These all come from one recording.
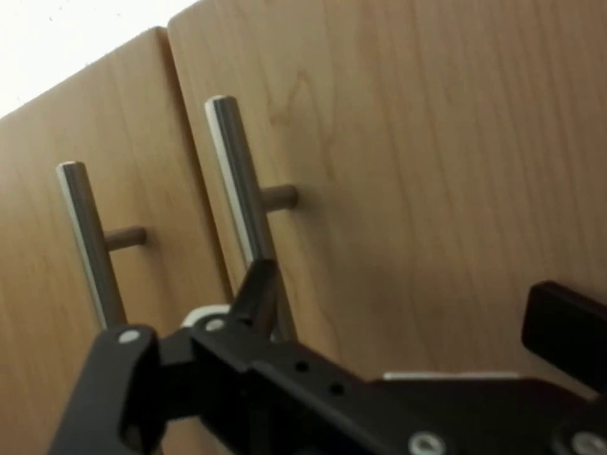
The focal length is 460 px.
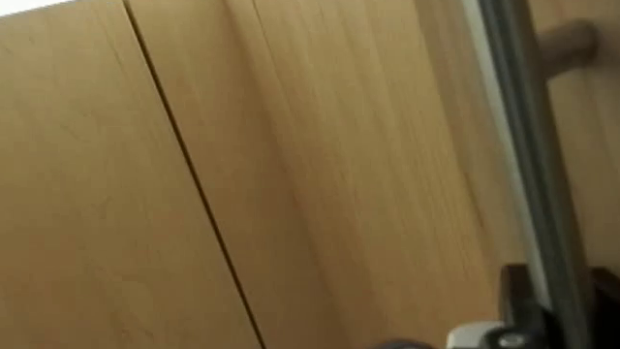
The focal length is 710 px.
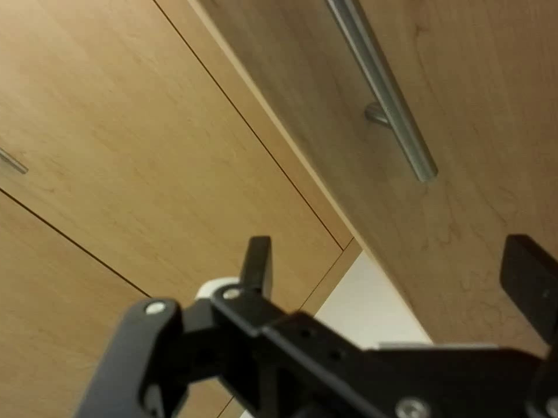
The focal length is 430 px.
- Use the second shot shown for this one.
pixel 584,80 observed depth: 177 mm
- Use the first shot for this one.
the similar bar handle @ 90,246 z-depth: 205 mm
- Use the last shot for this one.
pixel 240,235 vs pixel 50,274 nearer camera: pixel 50,274
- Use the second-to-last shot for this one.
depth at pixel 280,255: 619 mm
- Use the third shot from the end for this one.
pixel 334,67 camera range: 167 mm
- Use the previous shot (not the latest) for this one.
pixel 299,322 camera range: 625 mm
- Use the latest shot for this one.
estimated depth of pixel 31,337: 787 mm
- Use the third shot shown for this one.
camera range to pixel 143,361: 91 mm
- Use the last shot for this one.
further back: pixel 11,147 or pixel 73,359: pixel 73,359
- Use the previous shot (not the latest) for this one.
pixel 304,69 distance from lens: 507 mm
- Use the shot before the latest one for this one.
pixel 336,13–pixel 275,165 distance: 203 mm
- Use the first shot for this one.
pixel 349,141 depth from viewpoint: 167 mm
